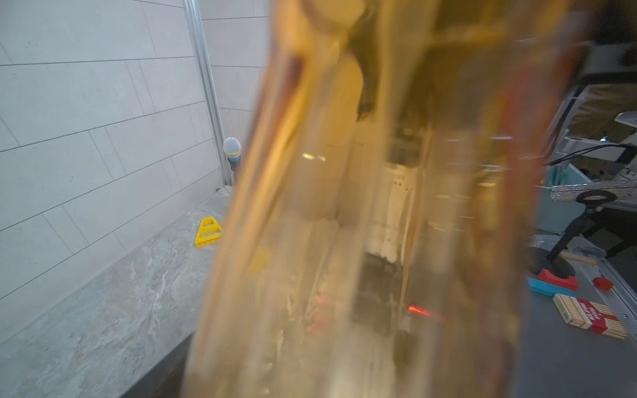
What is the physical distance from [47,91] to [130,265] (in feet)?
1.32

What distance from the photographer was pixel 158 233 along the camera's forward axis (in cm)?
70.8

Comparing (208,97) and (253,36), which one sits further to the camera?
(208,97)

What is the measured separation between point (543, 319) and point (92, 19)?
1185 mm

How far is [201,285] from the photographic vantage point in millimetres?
561

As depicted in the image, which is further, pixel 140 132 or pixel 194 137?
pixel 194 137

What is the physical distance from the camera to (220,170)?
36.86 inches

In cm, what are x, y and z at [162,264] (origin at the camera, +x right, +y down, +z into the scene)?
(-40.1, 14.3, 61.1)

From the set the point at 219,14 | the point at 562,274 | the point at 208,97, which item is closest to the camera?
the point at 562,274

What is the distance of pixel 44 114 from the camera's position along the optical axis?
0.46 metres

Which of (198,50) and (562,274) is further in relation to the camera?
(198,50)

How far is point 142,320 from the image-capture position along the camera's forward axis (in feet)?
1.61

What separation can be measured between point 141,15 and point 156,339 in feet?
2.43

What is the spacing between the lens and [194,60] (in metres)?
0.73

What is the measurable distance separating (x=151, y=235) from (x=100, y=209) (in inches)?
6.59

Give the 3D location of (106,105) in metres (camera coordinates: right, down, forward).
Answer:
(-0.501, -0.240, 0.551)

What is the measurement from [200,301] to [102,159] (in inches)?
16.79

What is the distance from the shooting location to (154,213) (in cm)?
72.3

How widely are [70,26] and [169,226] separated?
19.53 inches

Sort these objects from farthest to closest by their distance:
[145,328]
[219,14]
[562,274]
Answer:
1. [219,14]
2. [562,274]
3. [145,328]

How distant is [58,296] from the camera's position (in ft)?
1.75

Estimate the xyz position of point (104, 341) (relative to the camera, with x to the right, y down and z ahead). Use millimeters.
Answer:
(-418, 253, 453)

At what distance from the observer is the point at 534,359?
1.417 feet
